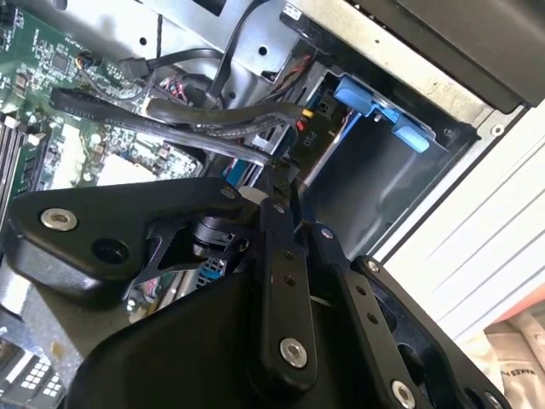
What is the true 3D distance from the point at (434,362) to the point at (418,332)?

9 millimeters

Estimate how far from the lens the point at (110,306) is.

68 millimeters

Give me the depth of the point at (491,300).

395 millimeters

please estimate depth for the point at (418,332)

95 millimeters

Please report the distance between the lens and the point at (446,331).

422 millimeters

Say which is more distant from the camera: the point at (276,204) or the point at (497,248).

the point at (497,248)

